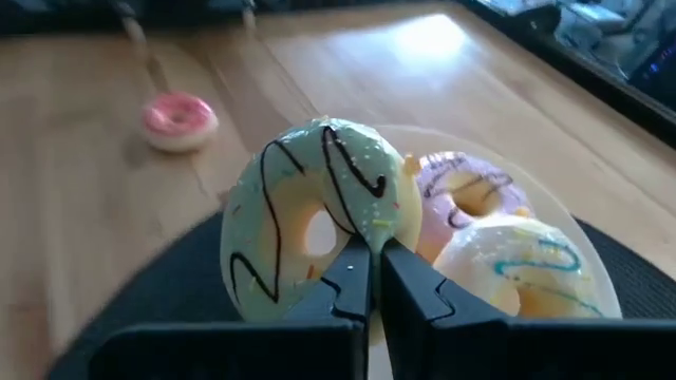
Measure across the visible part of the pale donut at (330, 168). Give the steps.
True span: about 7.9 cm
Edge pixels: (221, 256), (412, 158)
Span in the image = sqrt((412 - 221)^2 + (256 - 158)^2) = 215 px
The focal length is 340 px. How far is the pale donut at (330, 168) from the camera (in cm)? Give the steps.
Distance from the camera = focal length * true span / span in the image = 340 * 7.9 / 215 = 12.5 cm
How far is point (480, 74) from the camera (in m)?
0.372
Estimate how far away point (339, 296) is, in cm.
6.7
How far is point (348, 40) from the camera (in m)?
0.374
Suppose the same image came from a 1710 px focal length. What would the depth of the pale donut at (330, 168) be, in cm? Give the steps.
Distance from the camera = focal length * true span / span in the image = 1710 * 7.9 / 215 = 62.8 cm
